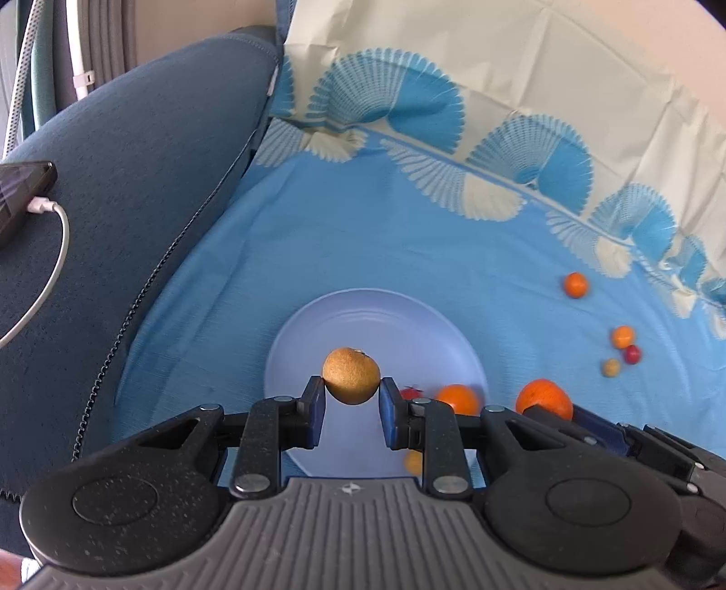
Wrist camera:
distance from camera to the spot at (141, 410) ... 22 cm
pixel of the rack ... No rack visible
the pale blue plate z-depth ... 32 cm
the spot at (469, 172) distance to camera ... 52 cm
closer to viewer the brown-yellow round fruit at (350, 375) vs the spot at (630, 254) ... The brown-yellow round fruit at (350, 375)
